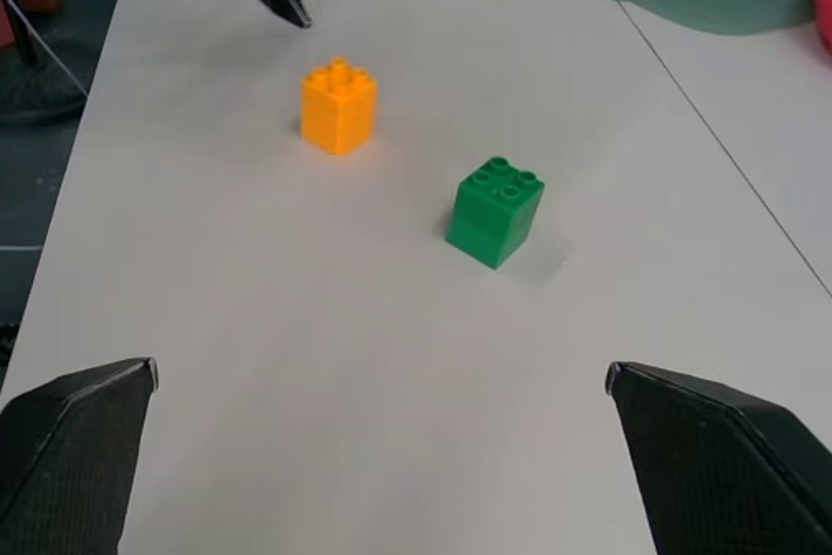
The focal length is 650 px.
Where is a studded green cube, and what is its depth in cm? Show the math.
Pixel: (496, 203)
Edge pixels: (470, 254), (515, 169)
Size in pixels = √((515 − 470)² + (254 − 169)²) = 96 px
Real size ≈ 4.7 cm
Depth = focal length × real size / size in pixels = 650 × 4.7 / 96 = 31.8 cm
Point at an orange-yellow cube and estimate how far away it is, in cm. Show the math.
Pixel: (339, 93)
Edge pixels: (336, 154), (340, 58)
Size in pixels = √((340 − 336)² + (154 − 58)²) = 96 px
Real size ≈ 5.3 cm
Depth = focal length × real size / size in pixels = 650 × 5.3 / 96 = 35.9 cm
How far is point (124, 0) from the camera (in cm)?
51.0
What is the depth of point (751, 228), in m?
0.367
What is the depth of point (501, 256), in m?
0.332
